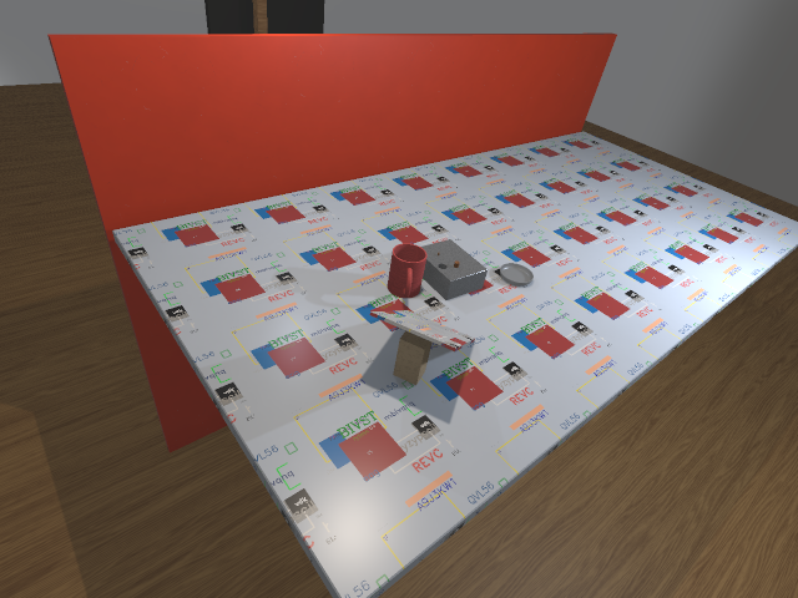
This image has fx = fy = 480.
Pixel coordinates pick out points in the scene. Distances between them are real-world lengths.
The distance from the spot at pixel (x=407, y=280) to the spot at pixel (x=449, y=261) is 14.6cm.
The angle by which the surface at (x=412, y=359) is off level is 90°.
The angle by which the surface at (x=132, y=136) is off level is 90°.
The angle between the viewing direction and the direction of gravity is 52°.
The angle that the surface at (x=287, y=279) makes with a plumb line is 90°.
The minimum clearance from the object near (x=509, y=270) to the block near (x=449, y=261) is 6.3cm.
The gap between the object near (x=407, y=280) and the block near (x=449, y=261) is 2.4cm.
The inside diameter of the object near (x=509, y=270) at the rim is 7.4cm.
